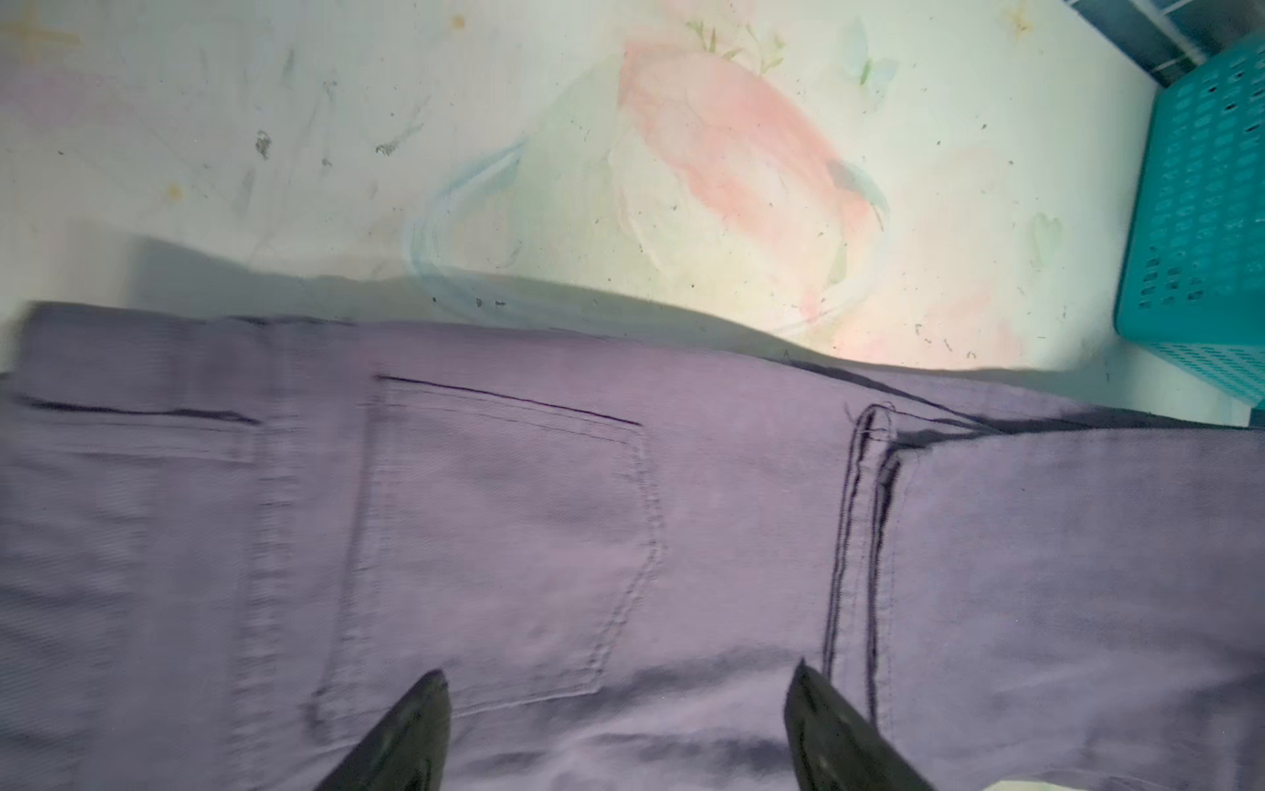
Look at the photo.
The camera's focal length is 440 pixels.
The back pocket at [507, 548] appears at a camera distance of 7 inches.
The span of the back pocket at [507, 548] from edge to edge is 4 inches.
